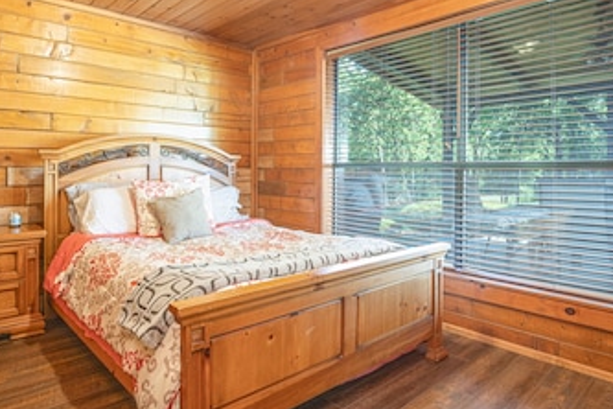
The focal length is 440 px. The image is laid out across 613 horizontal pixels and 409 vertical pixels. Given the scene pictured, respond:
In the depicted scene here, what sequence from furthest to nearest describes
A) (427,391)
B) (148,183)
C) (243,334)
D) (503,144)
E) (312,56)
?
(312,56) > (148,183) > (503,144) > (427,391) > (243,334)

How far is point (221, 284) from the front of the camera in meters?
1.76

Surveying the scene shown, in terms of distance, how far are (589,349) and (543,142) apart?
3.83 feet

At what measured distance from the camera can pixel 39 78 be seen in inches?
125

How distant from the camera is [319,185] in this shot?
3.85 meters

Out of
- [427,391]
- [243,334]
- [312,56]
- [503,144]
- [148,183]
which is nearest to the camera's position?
[243,334]

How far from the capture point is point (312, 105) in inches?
153

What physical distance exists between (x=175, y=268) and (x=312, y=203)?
208 centimetres

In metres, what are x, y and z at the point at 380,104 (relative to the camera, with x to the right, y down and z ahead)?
(0.60, -0.84, 3.47)

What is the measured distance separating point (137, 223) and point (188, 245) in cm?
60

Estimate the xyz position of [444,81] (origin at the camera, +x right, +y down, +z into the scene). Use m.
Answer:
(0.98, -0.89, 3.00)

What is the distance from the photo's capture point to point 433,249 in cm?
256

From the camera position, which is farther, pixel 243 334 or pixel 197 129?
pixel 197 129

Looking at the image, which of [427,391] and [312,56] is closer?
[427,391]

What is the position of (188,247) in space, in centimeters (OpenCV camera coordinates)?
(-71, 24, 271)

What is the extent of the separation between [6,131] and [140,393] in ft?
7.84

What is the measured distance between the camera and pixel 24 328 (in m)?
2.92

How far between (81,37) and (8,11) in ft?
1.60

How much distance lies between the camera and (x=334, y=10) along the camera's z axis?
3377 mm

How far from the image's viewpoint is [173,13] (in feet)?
11.4

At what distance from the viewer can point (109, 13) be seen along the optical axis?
11.2 ft

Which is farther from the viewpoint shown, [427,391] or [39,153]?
[39,153]

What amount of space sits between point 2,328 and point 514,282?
3201 mm
